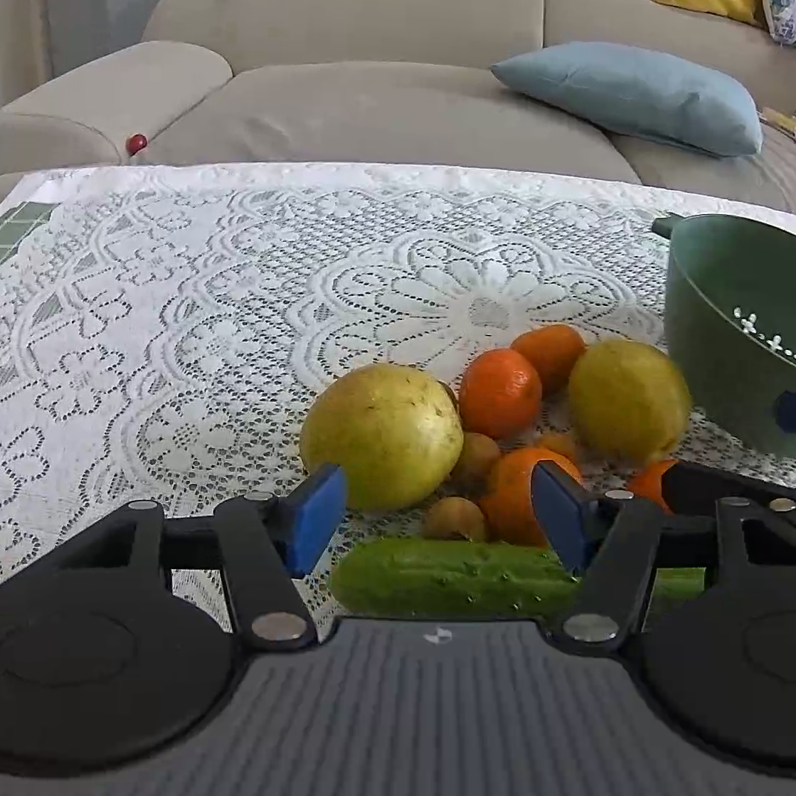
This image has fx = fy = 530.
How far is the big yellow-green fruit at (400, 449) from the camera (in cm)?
22.4
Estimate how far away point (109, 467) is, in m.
0.236
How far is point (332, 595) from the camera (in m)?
0.184
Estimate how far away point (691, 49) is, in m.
1.128
